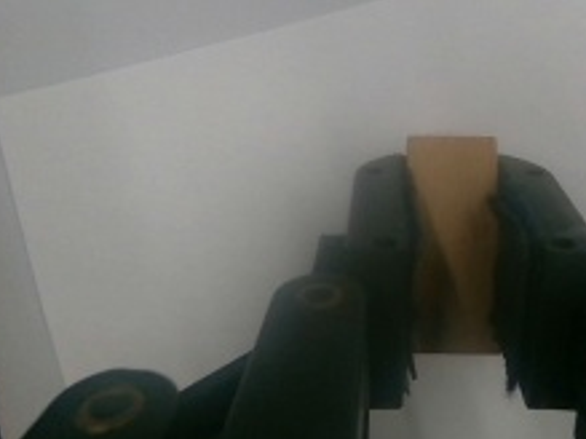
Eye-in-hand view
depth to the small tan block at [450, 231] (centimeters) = 9.0
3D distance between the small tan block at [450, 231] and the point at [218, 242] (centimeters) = 4.7
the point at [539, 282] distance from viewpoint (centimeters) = 7.2
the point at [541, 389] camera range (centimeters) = 7.6
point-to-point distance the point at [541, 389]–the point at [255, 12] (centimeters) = 9.2
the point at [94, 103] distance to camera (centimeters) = 12.3
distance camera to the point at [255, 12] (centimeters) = 12.4
